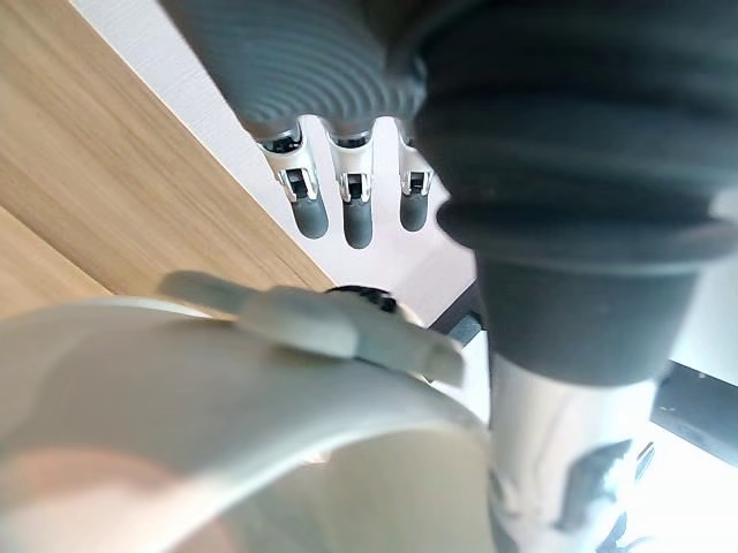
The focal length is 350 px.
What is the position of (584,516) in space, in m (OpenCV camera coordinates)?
(0.037, 0.041, 0.063)

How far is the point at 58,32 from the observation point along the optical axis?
0.12m

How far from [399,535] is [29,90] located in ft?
0.62

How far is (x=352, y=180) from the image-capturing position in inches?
5.28

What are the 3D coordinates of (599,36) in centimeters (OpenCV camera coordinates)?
(2.4, -2.8, 3.8)

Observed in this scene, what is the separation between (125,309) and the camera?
13.1 centimetres

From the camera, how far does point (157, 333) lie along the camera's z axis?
0.10 metres

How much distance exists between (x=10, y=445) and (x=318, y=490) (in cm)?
8.2

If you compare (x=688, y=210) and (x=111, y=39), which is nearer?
(x=688, y=210)

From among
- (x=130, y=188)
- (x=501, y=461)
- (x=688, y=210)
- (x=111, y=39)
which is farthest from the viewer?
(x=111, y=39)

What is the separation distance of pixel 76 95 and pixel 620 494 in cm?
19.4

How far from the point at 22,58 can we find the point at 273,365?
0.460 feet

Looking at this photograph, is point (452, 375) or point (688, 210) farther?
point (452, 375)

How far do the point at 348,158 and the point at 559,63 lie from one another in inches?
3.47

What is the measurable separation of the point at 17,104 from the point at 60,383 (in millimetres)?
98

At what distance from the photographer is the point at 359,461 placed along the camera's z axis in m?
0.11

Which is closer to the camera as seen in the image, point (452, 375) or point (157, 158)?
point (452, 375)

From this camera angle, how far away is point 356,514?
0.11m

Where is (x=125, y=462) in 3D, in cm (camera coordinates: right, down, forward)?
(-5.6, 3.9, 7.7)

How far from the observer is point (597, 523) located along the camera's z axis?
2.49 inches

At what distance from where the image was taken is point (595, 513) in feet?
0.20

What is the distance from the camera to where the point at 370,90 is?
69 millimetres

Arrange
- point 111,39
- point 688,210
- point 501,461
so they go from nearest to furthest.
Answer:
1. point 688,210
2. point 501,461
3. point 111,39
